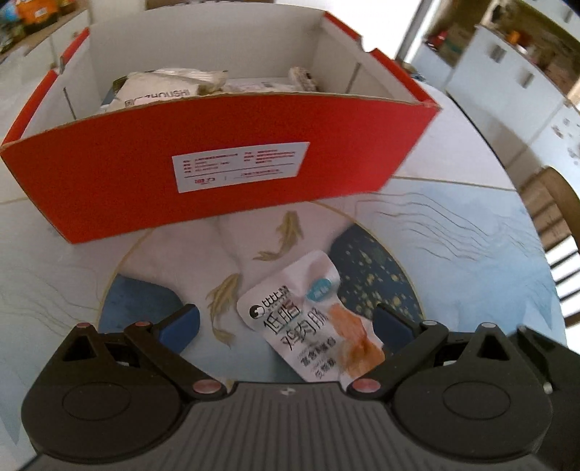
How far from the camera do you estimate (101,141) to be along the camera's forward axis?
102 mm

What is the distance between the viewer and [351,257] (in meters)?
0.210

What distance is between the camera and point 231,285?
0.181 metres

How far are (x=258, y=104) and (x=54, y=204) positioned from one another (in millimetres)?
137

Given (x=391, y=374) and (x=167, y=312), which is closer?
(x=391, y=374)

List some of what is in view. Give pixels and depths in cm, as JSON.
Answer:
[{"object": "red box", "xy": [218, 181], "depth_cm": 16.4}, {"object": "table", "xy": [453, 246], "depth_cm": 23.9}]

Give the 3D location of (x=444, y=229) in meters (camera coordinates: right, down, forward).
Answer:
(0.162, -0.013, 0.247)

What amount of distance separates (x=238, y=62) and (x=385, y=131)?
22.1 cm

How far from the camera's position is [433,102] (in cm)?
15.7

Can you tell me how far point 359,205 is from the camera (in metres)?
0.236

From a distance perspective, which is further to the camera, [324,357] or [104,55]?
[104,55]

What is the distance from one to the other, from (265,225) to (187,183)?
0.072 metres

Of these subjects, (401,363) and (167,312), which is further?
(167,312)

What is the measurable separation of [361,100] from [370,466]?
0.155 metres

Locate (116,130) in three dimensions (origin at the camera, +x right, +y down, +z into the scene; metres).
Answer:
(-0.079, -0.052, 0.100)

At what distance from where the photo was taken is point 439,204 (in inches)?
10.34

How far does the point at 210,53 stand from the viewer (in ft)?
0.822

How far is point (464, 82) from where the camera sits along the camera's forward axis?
1.655 metres
